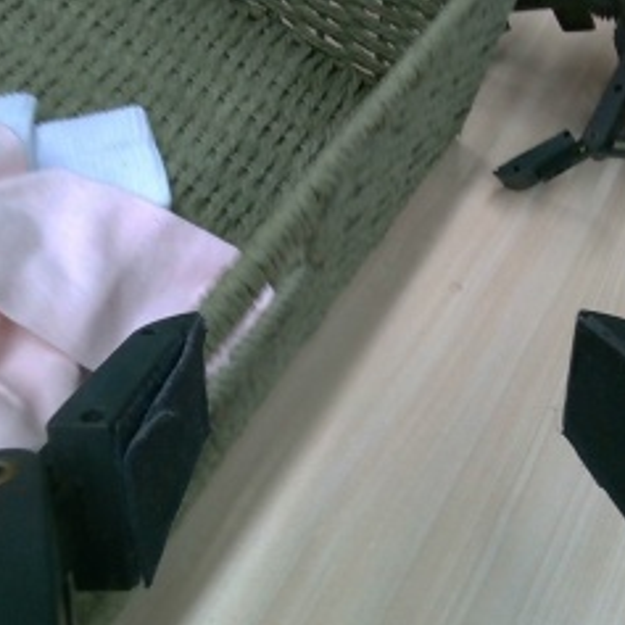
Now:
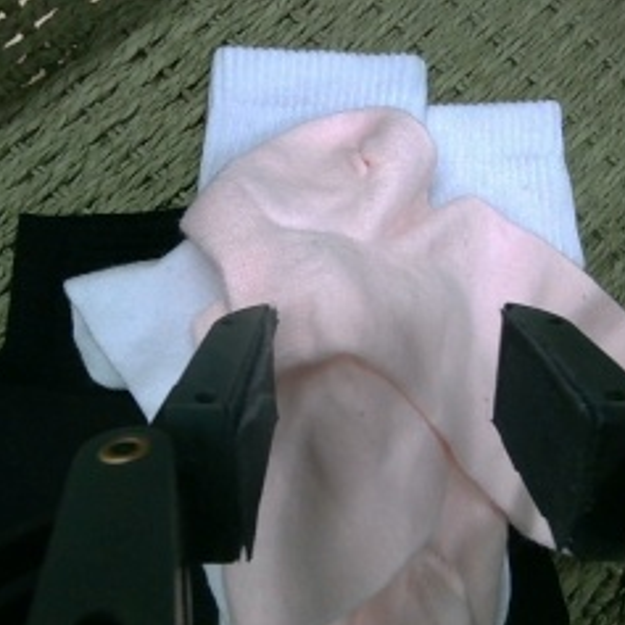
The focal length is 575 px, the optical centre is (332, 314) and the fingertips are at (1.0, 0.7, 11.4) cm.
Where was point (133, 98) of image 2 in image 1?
out of view
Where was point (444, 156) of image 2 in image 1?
[55, 155]
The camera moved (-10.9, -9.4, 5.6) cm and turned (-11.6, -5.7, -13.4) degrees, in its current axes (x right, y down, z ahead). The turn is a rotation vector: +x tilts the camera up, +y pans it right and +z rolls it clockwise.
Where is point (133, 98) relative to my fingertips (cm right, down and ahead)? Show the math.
Same point in image 1: out of view, so can't triangulate
Depth by eye ≈ 18.9 cm
Right of the camera = (x - centre x) × depth / focal length = (133 - 332) × 18.9 / 575 = -6.5 cm
Down from the camera = (y - centre y) × depth / focal length = (98 - 314) × 18.9 / 575 = -7.1 cm
Offset = (right, down, depth) - fingertips = (-6.5, -7.1, 18.9) - (1.0, 0.7, 11.4) = (-7.5, -7.8, 7.5) cm
Between the fingers? no
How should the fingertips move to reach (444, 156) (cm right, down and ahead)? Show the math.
Same point in image 1: (55, 155)
Lens distortion: small
With the camera's turn undone = (55, 155) rotated by (11.6, 5.7, 13.4) degrees = (160, -28)
Disparity in x = 160 - 444 = -284 px
Pixels from centre = 160 - 332 = -172 px
Depth = (focal length × move right - pixels from centre × move ahead) / disparity = (575 × (-10.9) - (-172) × 5.6) / (-284) = (-6267.5 - (-963.2)) / (-284) = -5304.3 / (-284) = 18.7 cm
Right of the camera = (x - centre x) × depth / focal length = (444 - 332) × 18.7 / 575 = 3.6 cm
Down from the camera = (y - centre y) × depth / focal length = (156 - 314) × 18.7 / 575 = -5.1 cm
Offset = (right, down, depth) - fingertips = (3.6, -5.1, 18.7) - (1.0, 0.7, 11.4) = (2.6, -5.8, 7.3) cm
Between the fingers? no
